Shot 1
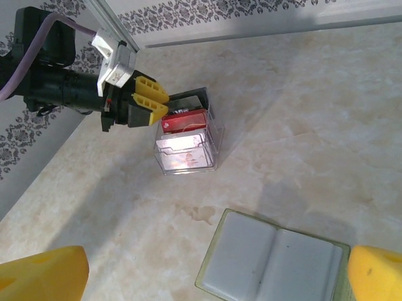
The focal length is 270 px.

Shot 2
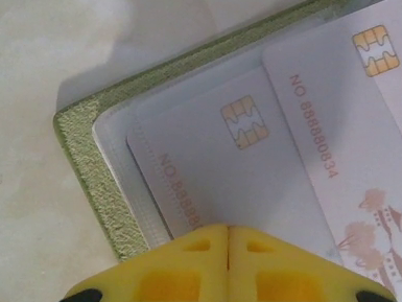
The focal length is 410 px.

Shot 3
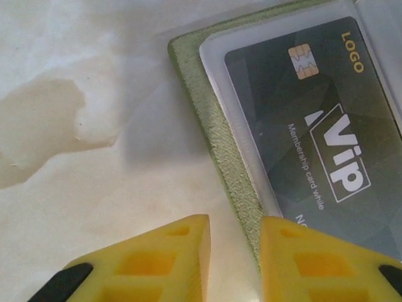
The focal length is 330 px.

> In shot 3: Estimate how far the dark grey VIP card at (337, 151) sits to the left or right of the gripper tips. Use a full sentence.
In the left-right direction, the dark grey VIP card at (337, 151) is displaced from the claw by 3.4 cm to the right.
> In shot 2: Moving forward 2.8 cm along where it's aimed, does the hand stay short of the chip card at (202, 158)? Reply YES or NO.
NO
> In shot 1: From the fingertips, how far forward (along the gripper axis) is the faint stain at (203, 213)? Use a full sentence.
The axial distance from the jaws to the faint stain at (203, 213) is 25.7 cm.
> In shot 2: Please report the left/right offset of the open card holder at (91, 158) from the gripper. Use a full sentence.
The TCP must translate sideways to align with the open card holder at (91, 158), by 3.3 cm to the left.
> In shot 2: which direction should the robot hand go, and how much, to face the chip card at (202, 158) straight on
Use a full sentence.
The gripper is lined up with the chip card at (202, 158) once it moves 0.6 cm to the left and 1.6 cm up.
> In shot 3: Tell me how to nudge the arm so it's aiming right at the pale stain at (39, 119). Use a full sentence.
The end effector points straight at the pale stain at (39, 119) after shifting 5.9 cm to the left and 2.8 cm up.
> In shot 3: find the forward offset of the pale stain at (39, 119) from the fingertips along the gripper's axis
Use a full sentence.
The remaining forward travel before the fingers are even with the pale stain at (39, 119) is 1.7 cm.
